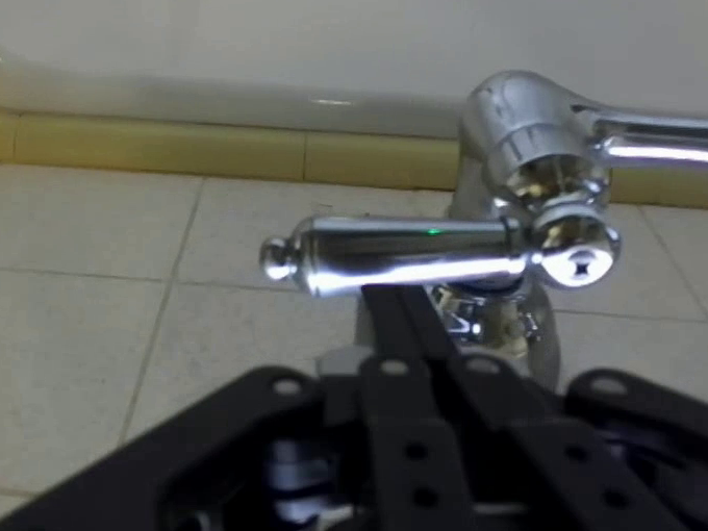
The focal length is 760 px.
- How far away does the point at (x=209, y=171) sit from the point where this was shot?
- 0.392m
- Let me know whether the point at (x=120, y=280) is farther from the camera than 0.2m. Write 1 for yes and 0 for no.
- 1
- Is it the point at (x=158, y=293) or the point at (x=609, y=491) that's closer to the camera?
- the point at (x=609, y=491)
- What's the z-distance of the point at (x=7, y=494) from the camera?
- 0.226m
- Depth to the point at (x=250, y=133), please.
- 0.393m
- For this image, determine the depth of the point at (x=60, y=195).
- 0.361m
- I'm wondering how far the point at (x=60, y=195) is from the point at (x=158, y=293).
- 0.093m
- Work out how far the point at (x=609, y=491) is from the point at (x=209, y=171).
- 0.324m
